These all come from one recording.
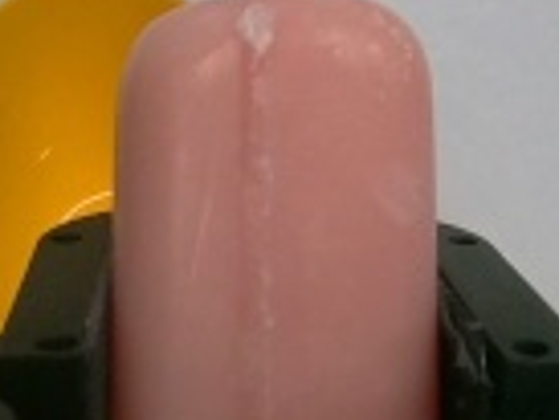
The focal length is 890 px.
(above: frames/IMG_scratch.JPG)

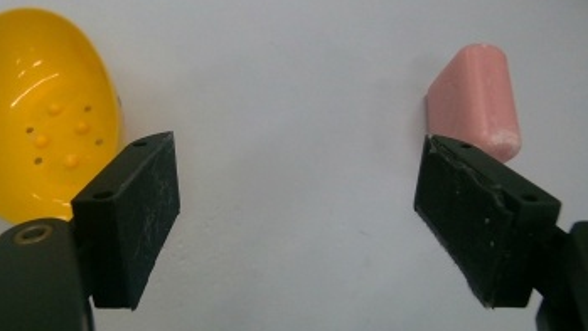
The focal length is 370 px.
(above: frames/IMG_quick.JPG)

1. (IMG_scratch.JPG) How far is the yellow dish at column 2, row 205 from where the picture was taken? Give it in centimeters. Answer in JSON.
{"result_cm": 15.0}
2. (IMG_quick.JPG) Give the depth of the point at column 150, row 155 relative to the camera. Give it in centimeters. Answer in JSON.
{"result_cm": 8.9}
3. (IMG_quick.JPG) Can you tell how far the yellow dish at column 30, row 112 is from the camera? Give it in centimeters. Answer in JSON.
{"result_cm": 19.5}
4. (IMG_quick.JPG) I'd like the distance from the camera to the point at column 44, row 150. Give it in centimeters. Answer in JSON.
{"result_cm": 18.9}
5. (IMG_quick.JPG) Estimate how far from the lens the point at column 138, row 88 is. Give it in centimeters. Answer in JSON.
{"result_cm": 24.1}
